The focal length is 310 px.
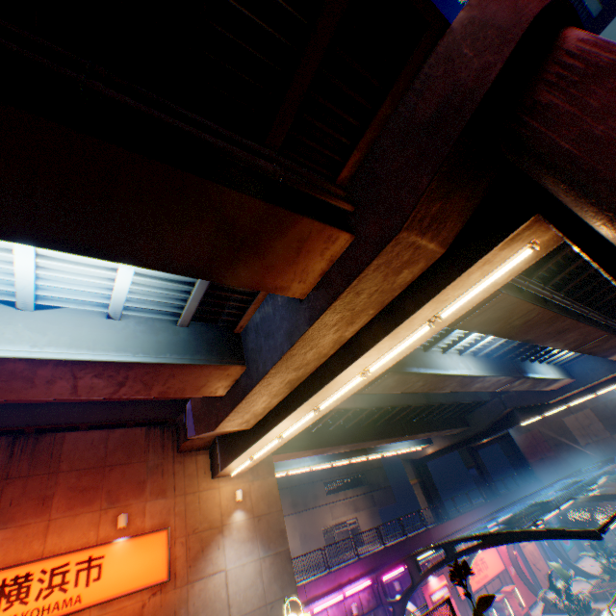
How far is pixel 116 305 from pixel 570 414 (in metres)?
46.4

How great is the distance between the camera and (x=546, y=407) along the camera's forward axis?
30297mm

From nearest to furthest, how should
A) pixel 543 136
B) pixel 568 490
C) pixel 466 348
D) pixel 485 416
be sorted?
pixel 543 136 → pixel 466 348 → pixel 568 490 → pixel 485 416

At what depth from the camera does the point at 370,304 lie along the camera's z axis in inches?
277

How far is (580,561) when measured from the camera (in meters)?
30.4

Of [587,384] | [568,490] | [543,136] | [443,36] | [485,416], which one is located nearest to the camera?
[543,136]

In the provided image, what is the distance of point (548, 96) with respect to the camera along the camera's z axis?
4.27 meters

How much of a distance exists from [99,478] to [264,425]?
7.07 meters

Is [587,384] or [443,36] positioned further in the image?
[587,384]

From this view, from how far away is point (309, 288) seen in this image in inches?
289

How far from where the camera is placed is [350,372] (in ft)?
27.4

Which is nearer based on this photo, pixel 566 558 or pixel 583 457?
pixel 566 558

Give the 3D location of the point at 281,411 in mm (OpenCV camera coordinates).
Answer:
(-879, 3435, 10227)

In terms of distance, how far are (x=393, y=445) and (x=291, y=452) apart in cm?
1739

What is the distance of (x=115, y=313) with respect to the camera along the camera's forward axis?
803cm

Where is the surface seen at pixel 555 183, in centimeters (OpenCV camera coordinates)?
(335, -168, 416)

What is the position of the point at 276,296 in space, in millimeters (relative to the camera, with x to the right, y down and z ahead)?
(-874, -309, 8609)

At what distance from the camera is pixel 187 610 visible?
11.1 m

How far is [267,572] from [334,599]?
24.2 ft

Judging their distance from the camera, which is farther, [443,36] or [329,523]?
[329,523]

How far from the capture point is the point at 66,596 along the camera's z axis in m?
9.69

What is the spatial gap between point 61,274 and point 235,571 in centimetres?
1295

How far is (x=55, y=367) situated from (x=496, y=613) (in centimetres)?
3077
